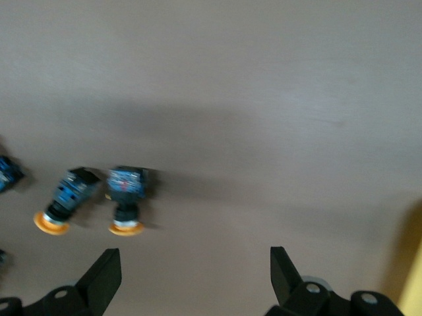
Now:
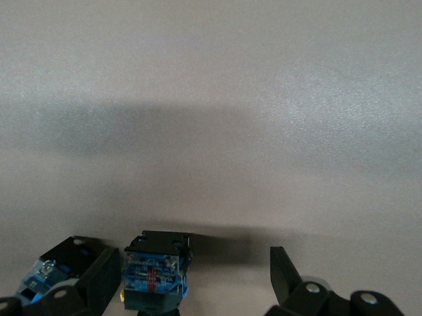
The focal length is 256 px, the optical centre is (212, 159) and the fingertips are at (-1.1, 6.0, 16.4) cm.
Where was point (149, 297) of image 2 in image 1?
[122, 194]
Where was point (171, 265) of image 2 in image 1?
[134, 178]
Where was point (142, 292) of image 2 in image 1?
[118, 191]
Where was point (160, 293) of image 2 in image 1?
[128, 192]
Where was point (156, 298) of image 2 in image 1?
[126, 194]
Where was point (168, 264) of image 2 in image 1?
[133, 178]
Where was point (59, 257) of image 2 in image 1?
[77, 173]
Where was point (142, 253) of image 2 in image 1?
[118, 171]
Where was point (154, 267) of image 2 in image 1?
[125, 179]
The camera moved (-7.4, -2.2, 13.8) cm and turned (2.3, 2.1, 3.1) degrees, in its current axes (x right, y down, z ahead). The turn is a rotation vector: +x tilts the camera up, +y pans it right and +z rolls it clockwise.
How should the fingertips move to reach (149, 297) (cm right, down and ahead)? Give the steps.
In image 1: (122, 194)
Lens distortion: small
Corrected for the turn = (122, 194) rotated by (-2.3, -2.1, -3.1) degrees = (113, 210)
Disparity in y = 210 - 297 = -87 px
Pixels from centre = 210 - 159 = 51 px
Depth = (focal length · move down - pixels from centre · move ahead) / disparity = (256 · (-2.2) - 51 · 13.8) / (-87) = (-563.2 - 703.8) / (-87) = -1267 / (-87) = 14.6 cm
Right of the camera = (x - centre x) · depth / focal length = (149 - 212) · 14.6 / 256 = -3.6 cm
Down from the camera = (y - centre y) · depth / focal length = (297 - 159) · 14.6 / 256 = 7.9 cm
Offset = (right, down, depth) - fingertips = (-3.6, 7.9, 14.6) - (-1.1, 6.0, 16.4) = (-2.5, 1.9, -1.8) cm
Between the fingers? maybe
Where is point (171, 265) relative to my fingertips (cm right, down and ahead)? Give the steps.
In image 1: (134, 178)
Lens distortion: small
Corrected for the turn = (134, 178) rotated by (-2.3, -2.1, -3.1) degrees = (125, 193)
Disparity in y = 193 - 265 = -72 px
Pixels from centre = 193 - 159 = 34 px
Depth = (focal length · move down - pixels from centre · move ahead) / disparity = (256 · (-2.2) - 34 · 13.8) / (-72) = (-563.2 - 469.2) / (-72) = -1032.4 / (-72) = 14.3 cm
Right of the camera = (x - centre x) · depth / focal length = (171 - 212) · 14.3 / 256 = -2.3 cm
Down from the camera = (y - centre y) · depth / focal length = (265 - 159) · 14.3 / 256 = 5.9 cm
Offset = (right, down, depth) - fingertips = (-2.3, 5.9, 14.3) - (-1.1, 6.0, 16.4) = (-1.2, -0.1, -2.1) cm
Between the fingers? yes
